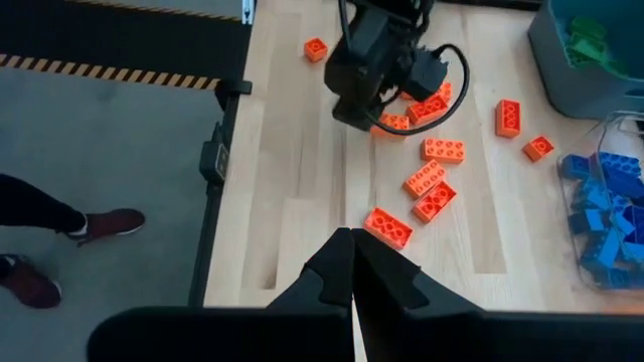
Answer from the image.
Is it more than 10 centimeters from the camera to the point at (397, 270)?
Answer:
No
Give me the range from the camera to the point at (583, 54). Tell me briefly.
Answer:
Approximately 58.5 centimeters.
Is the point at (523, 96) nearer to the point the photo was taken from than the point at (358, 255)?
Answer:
No
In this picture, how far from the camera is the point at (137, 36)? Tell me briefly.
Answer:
Looks like 167.0 centimeters.
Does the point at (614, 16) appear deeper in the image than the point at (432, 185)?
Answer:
Yes
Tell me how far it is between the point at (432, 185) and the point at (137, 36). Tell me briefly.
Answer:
Looks like 179.7 centimeters.
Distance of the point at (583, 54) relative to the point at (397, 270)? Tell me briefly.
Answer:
They're about 72.8 centimeters apart.
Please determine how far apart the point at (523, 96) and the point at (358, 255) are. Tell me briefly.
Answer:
64.9 centimeters
